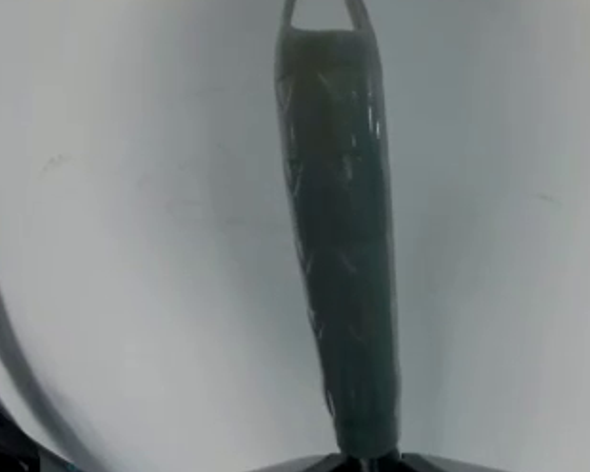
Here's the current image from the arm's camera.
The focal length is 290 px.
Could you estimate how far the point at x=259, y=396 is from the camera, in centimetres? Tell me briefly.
Measured from the camera, the point at x=259, y=396 is 34.5 cm away.
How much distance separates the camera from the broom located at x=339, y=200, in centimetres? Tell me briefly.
In camera coordinates, the broom located at x=339, y=200 has a depth of 7.0 cm.
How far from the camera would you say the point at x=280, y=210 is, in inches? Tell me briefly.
In this image, the depth of the point at x=280, y=210 is roughly 11.1 in.
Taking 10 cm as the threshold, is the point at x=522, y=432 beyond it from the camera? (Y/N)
Y
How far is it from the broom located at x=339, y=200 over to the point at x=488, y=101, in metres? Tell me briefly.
The broom located at x=339, y=200 and the point at x=488, y=101 are 0.213 m apart.
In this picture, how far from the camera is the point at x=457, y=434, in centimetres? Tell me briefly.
The point at x=457, y=434 is at a depth of 24.8 cm.
